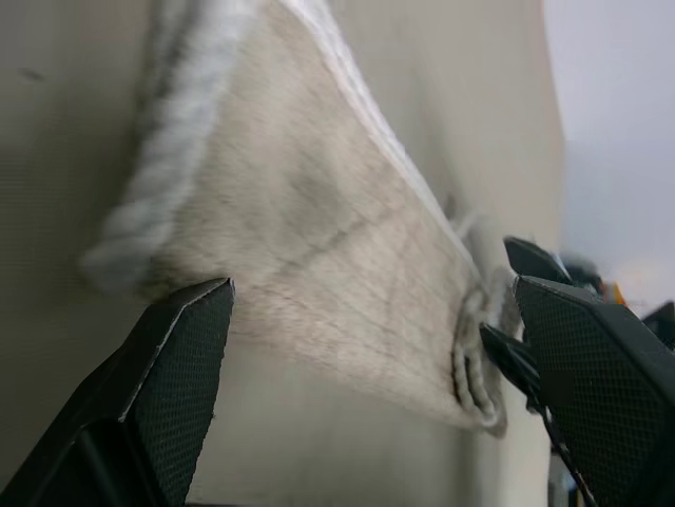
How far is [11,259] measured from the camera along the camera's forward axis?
0.078m

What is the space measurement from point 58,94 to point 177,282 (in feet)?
0.151

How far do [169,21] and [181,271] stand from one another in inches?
2.41

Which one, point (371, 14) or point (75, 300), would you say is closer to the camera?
point (75, 300)

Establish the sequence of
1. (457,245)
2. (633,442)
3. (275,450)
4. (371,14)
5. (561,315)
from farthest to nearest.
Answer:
(457,245) → (371,14) → (275,450) → (561,315) → (633,442)

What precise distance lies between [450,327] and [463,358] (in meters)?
0.023

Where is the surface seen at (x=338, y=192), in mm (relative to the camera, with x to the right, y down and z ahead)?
(-2, -24, 154)

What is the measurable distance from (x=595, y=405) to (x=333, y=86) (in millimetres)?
131

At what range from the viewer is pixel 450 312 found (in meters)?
0.267

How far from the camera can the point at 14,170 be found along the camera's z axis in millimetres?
79

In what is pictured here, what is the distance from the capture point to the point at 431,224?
24.1cm

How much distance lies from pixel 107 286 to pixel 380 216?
0.391 ft

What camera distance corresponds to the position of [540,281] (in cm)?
9.6

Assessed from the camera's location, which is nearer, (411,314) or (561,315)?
(561,315)

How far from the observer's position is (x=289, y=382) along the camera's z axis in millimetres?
142

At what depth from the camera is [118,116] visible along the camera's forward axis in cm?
9.3

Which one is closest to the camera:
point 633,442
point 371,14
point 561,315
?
point 633,442

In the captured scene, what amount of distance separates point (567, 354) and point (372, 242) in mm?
105

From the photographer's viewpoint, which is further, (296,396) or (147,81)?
(296,396)

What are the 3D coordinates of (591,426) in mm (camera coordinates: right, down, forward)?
(43, 29, 71)

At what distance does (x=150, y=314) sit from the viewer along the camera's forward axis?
73mm

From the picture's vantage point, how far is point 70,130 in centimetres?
8.6

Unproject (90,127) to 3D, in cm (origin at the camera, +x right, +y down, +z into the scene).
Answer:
(-5.5, -2.8, 8.9)
